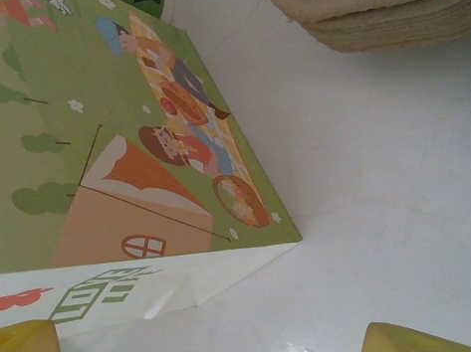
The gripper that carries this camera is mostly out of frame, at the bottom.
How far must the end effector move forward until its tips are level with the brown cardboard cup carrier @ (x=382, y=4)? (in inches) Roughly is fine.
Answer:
4 in.
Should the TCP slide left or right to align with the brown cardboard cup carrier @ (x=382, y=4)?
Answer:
Right.
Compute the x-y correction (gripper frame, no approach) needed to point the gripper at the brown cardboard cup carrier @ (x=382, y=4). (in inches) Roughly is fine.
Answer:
Right: 3 in and up: 3 in.
